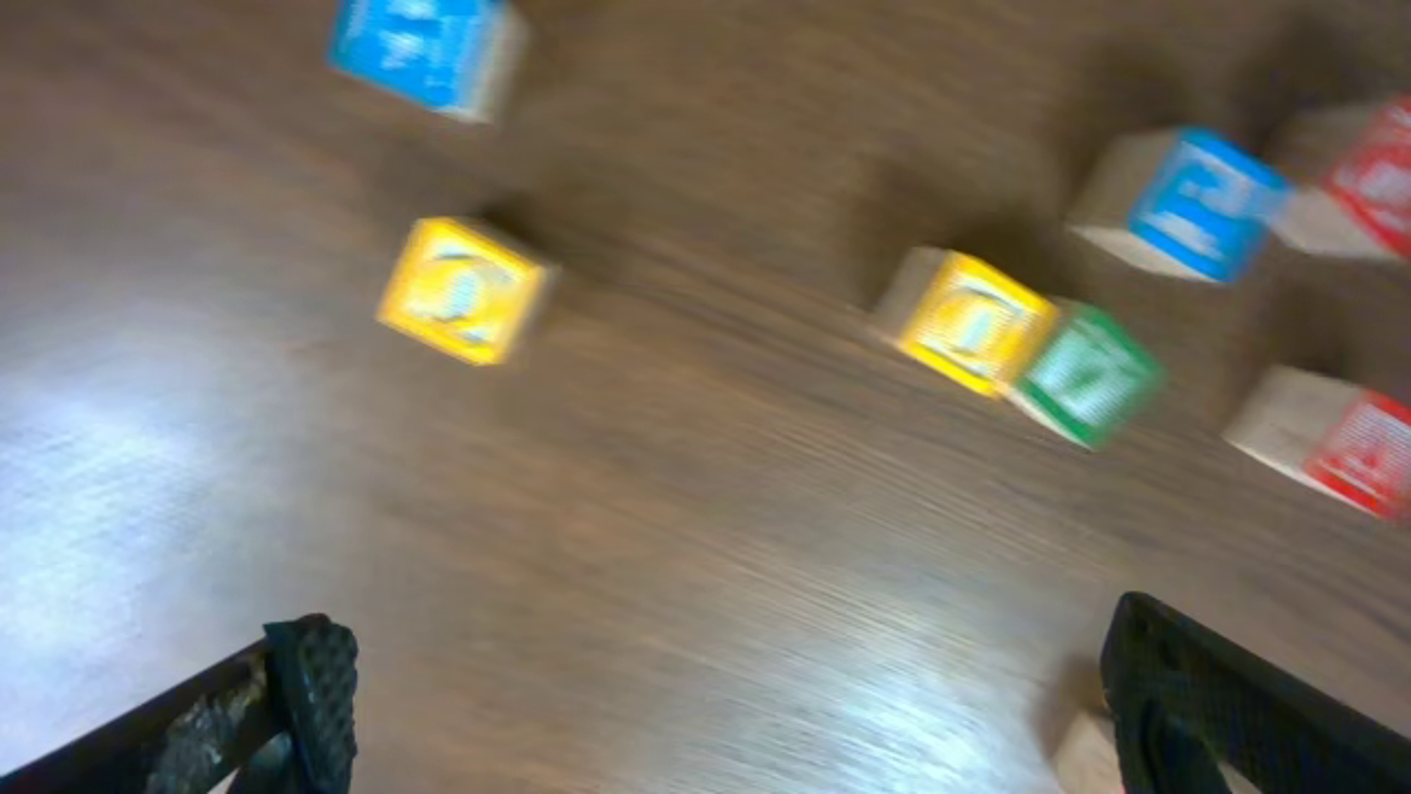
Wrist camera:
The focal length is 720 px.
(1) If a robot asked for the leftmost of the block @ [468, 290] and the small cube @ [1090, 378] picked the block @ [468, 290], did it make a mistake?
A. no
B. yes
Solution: A.
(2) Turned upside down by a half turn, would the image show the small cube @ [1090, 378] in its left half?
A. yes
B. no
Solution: A.
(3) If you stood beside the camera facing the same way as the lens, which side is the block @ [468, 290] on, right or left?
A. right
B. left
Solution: B.
